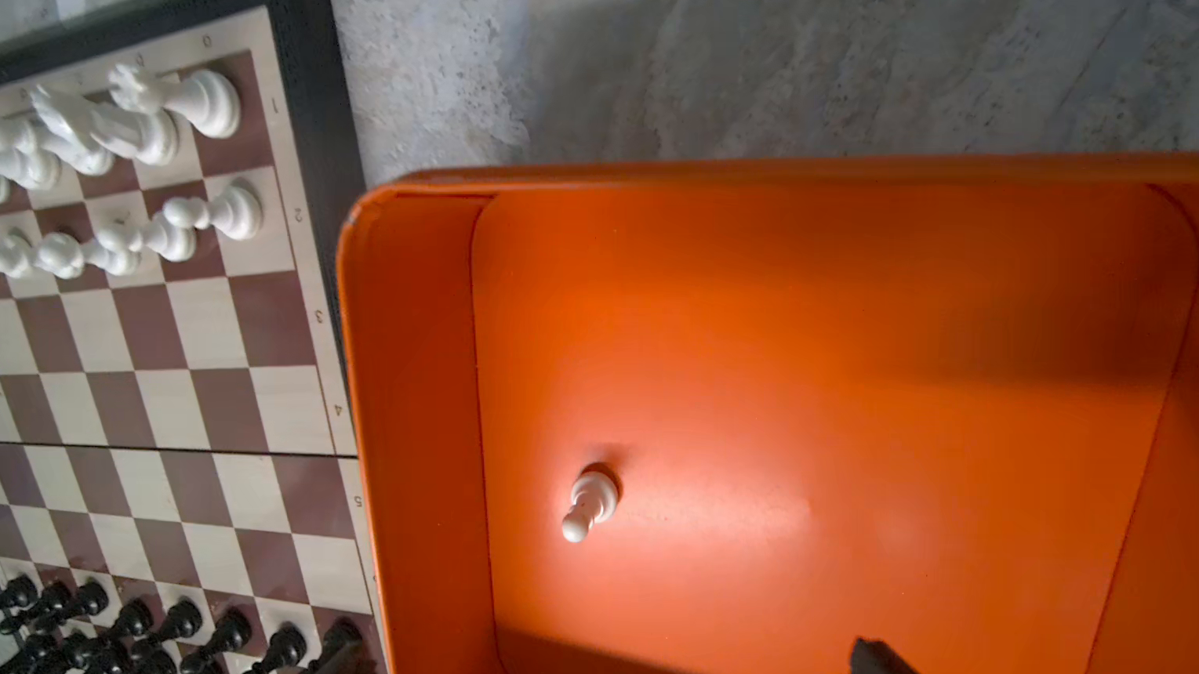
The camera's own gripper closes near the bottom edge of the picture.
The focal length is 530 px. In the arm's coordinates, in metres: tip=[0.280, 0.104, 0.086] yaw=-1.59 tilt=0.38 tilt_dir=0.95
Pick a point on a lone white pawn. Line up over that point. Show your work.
Lone white pawn: pixel (590, 501)
Where the gripper would land: (680, 477)
Error right in the picture ≈ -0.026 m
Error up in the picture ≈ -0.005 m
Picture right, in the arm's axes = (cos(yaw), sin(yaw)) = (cos(-1.59), sin(-1.59)) = (-0.019, -1.000)
Picture up, in the arm's axes = (-sin(yaw), cos(yaw)) = (1.000, -0.019)
Move = error right * picture right + error up * picture up = -0.026 * (-0.019, -1.000) + (-0.005) * (1.000, -0.019) = (-0.005, 0.026) m
New position = tip + move = (0.280, 0.104) + (-0.005, 0.026) = (0.275, 0.130) m
Length of the move = sqrt((-0.005)^2 + 0.026^2) = 0.026 m
Lined up to begin with (within 0.02 m)? 0.026 >= 0.02, so no
